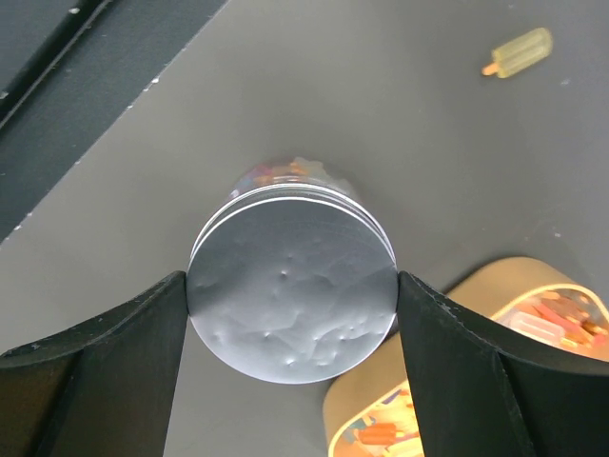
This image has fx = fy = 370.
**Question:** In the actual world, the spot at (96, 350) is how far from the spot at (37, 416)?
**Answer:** The Euclidean distance from the spot at (96, 350) to the spot at (37, 416) measures 18 mm.

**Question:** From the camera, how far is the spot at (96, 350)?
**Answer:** The z-distance from the camera to the spot at (96, 350) is 78 mm.

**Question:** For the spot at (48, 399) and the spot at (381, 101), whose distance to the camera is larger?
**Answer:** Measured from the camera, the farther of the spot at (48, 399) and the spot at (381, 101) is the spot at (381, 101).

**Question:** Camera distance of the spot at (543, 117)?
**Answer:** The spot at (543, 117) sits 205 mm from the camera.

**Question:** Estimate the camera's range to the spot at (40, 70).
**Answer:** Relative to the camera, the spot at (40, 70) sits at a depth of 178 mm.

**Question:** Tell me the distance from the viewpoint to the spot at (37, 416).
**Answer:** The range from the camera to the spot at (37, 416) is 61 mm.

